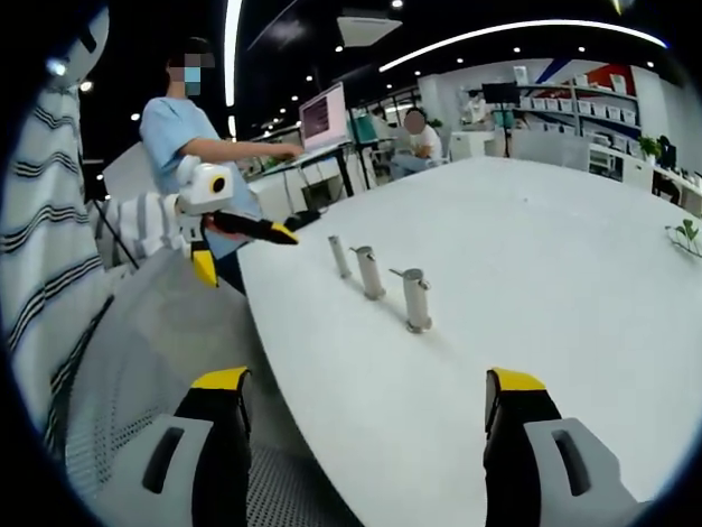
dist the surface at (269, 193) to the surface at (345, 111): 142.9 cm
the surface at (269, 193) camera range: 196.9 cm
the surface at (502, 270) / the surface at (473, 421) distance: 19.9 cm
